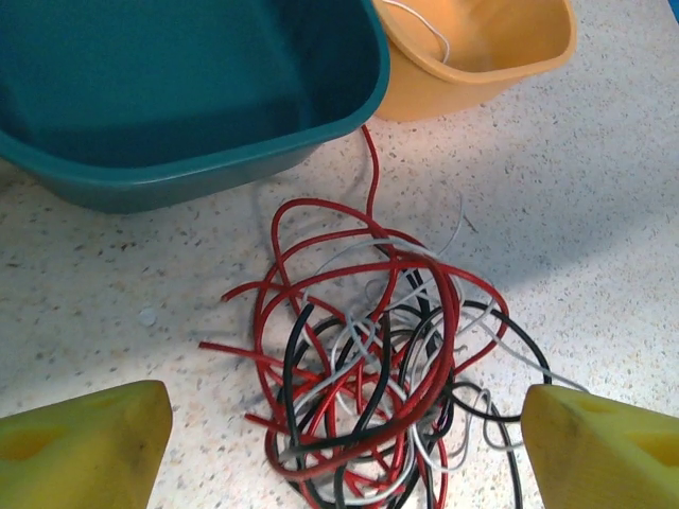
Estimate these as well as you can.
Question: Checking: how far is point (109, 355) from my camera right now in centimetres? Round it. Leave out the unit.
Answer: 17

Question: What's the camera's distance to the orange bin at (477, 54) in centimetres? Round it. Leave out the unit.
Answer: 31

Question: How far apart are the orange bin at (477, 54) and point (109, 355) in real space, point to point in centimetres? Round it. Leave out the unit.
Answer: 31

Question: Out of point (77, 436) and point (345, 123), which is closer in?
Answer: point (77, 436)

